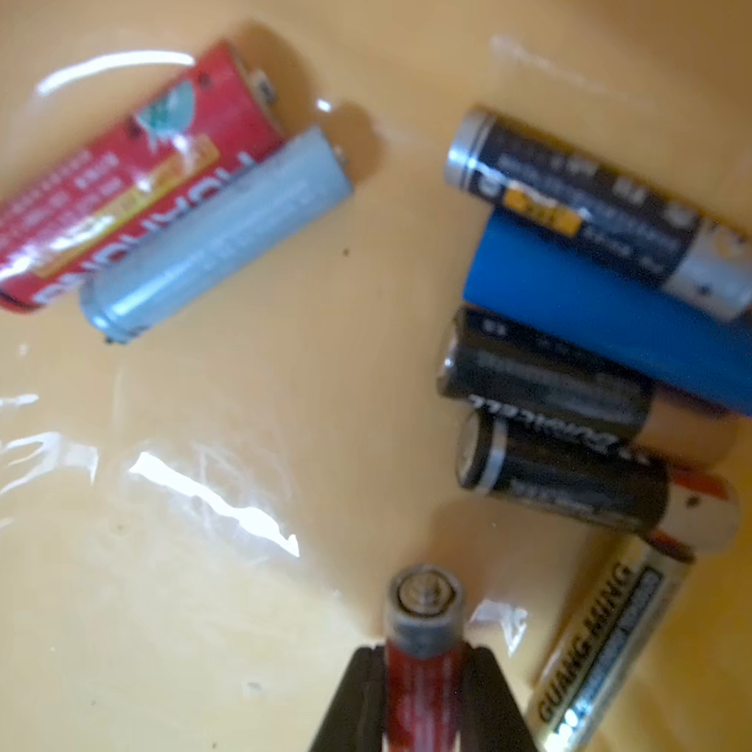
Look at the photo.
Input: Please say distance from gripper finger tip until the small red battery at column 420, row 723.
Output: approximately 8mm
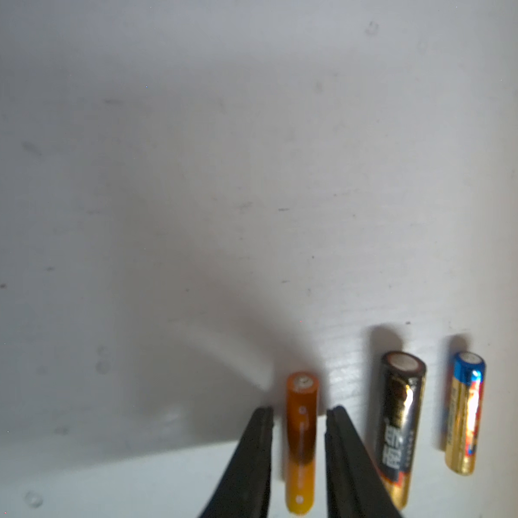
Input: Please say distance from gripper finger tip until the orange battery at column 301, row 390.
Output: approximately 14mm
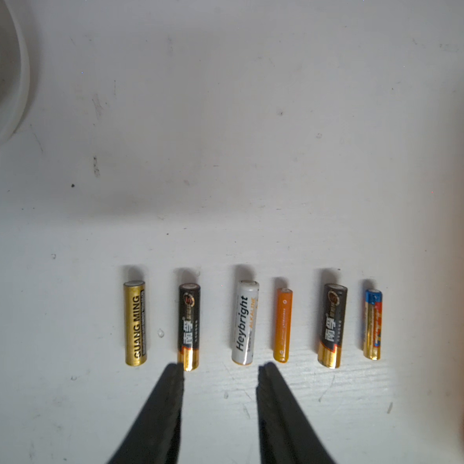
Input: Please say distance from gripper finger tip until the white cup at column 4, row 95.
Output: approximately 179mm
